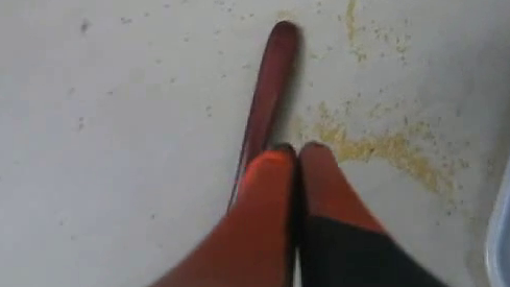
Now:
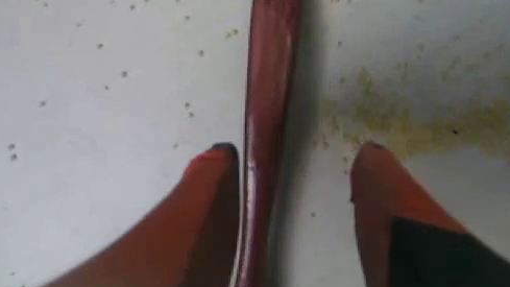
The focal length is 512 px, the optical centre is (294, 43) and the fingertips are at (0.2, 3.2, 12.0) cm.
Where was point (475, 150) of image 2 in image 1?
[381, 162]
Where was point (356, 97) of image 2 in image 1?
[315, 118]
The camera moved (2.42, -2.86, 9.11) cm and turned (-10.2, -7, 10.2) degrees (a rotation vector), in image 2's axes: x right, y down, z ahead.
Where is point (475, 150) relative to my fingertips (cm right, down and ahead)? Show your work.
Same point in image 1: (381, 162)
Lens distortion: small
With the camera's turn undone = (381, 162) rotated by (10.2, 7, -10.2) degrees = (456, 48)
Parallax in y = 48 - 150 = -102 px
Pixels from centre = 48 - 43 = 5 px
Depth = (focal length * move down - pixels from centre * move ahead) / parallax = (512 * (-2.86) - 5 * 9.11) / (-102) = (-1464.32 - 45.55) / (-102) = -1509.87 / (-102) = 14.8 cm
Right of the camera = (x - centre x) * depth / focal length = (475 - 294) * 14.8 / 512 = 5.2 cm
Down from the camera = (y - centre y) * depth / focal length = (150 - 43) * 14.8 / 512 = 3.1 cm
From the fingertips = (right, down, depth) - fingertips = (5.2, 3.1, 14.8) - (0.2, 3.2, 12.0) = (5.0, -0.1, 2.8) cm
Between the fingers? no
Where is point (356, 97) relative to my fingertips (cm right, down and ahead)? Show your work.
Same point in image 1: (315, 118)
Lens distortion: small
With the camera's turn undone = (315, 118) rotated by (10.2, 7, -10.2) degrees = (383, 17)
Parallax in y = 17 - 97 = -80 px
Pixels from centre = 17 - 43 = -26 px
Depth = (focal length * move down - pixels from centre * move ahead) / parallax = (512 * (-2.86) - (-26) * 9.11) / (-80) = (-1464.32 - (-236.86)) / (-80) = -1227.46 / (-80) = 15.3 cm
Right of the camera = (x - centre x) * depth / focal length = (356 - 294) * 15.3 / 512 = 1.9 cm
Down from the camera = (y - centre y) * depth / focal length = (97 - 43) * 15.3 / 512 = 1.6 cm
From the fingertips = (right, down, depth) - fingertips = (1.9, 1.6, 15.3) - (0.2, 3.2, 12.0) = (1.7, -1.6, 3.3) cm
Between the fingers? no
